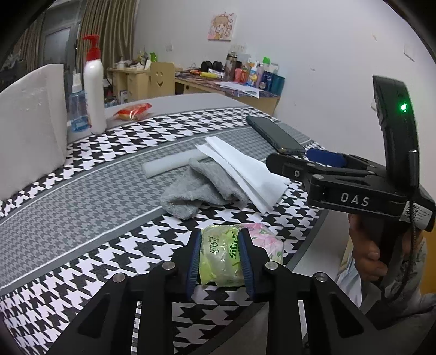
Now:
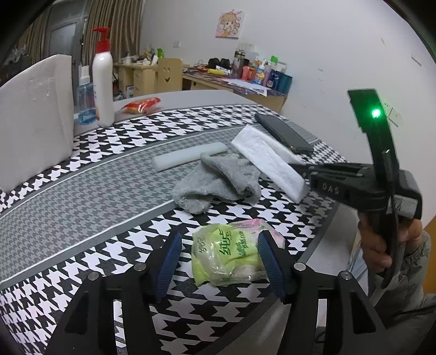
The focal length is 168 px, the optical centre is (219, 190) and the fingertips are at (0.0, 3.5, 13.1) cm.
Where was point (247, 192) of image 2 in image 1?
[234, 197]
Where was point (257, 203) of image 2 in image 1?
[246, 207]
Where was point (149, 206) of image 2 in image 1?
[139, 213]
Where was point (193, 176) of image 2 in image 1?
[181, 182]
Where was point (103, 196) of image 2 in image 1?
[95, 203]
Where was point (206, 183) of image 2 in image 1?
[194, 188]
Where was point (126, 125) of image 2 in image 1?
[117, 132]
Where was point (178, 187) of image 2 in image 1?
[166, 193]
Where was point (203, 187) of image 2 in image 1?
[190, 192]
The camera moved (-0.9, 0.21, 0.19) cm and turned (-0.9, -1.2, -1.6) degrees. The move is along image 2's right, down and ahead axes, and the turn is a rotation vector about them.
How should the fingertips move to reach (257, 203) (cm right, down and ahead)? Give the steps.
Same point in image 1: (246, 207)
Lens distortion: small
Without the rotation = (246, 207) rotated by (0.9, 1.2, 1.6) degrees = (249, 205)
Disparity in x = 249 − 257 = -8 px, too small to triangulate
Depth ≈ 18.5 cm
Right of the camera = (x − centre x) × depth ÷ focal length = (257 − 219) × 18.5 ÷ 168 = 4.2 cm
Down from the camera = (y − centre y) × depth ÷ focal length = (203 − 190) × 18.5 ÷ 168 = 1.4 cm
From the fingertips = (right, down, depth) − fingertips = (4.2, 1.4, 18.5) − (0.0, 3.5, 13.1) = (4.2, -2.1, 5.4) cm
Between the fingers? no
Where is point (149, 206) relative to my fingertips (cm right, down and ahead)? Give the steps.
Same point in image 1: (139, 213)
Lens distortion: small
Without the rotation = (139, 213) rotated by (0.9, 1.2, 1.6) degrees = (143, 208)
Disparity in x = 143 − 149 = -6 px, too small to triangulate
Depth ≈ 15.5 cm
Right of the camera ≈ -6.8 cm
Down from the camera ≈ 1.6 cm
From the fingertips = (right, down, depth) − fingertips = (-6.8, 1.6, 15.5) − (0.0, 3.5, 13.1) = (-6.8, -1.9, 2.4) cm
Between the fingers? no
